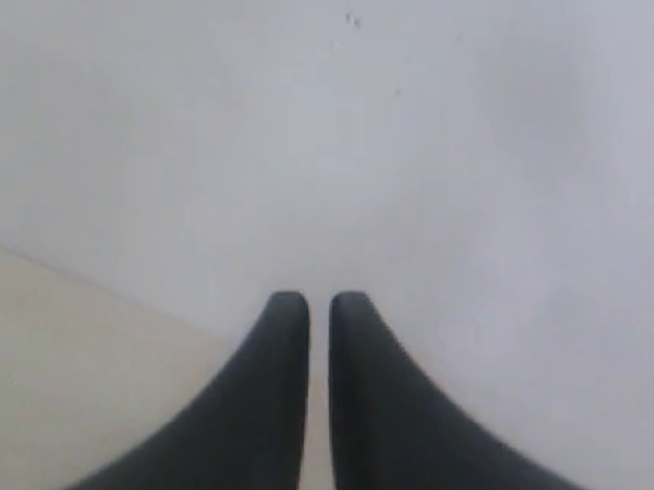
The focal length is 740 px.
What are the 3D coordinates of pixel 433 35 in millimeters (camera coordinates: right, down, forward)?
(86, -168, 580)

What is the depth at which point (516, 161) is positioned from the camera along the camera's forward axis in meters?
0.619

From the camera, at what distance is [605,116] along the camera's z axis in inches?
23.39

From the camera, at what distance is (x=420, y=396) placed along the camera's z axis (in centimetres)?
8.5

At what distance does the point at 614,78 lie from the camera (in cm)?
58.1

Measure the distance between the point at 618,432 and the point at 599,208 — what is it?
0.232m

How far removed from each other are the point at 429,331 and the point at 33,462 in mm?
364

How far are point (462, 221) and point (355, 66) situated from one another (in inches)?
6.48

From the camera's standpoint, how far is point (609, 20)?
1.843ft

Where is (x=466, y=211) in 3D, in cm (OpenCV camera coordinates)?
(12.1, -2.9, 64.0)

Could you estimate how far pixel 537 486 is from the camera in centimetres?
6.4

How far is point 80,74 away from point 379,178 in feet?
0.868

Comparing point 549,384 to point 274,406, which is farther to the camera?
point 549,384

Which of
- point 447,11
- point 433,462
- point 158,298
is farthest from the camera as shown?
point 158,298

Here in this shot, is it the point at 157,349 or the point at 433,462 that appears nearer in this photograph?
the point at 433,462

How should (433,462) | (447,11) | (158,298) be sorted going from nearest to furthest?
(433,462) → (447,11) → (158,298)

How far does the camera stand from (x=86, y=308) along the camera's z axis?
634mm

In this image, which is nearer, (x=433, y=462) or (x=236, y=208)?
(x=433, y=462)

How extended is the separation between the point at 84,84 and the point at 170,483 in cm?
59.2

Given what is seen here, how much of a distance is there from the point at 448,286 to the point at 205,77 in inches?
11.15

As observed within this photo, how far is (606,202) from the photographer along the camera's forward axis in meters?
0.626

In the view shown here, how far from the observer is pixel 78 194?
0.645 m

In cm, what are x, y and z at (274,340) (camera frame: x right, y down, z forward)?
(-0.7, 1.3, 10.0)
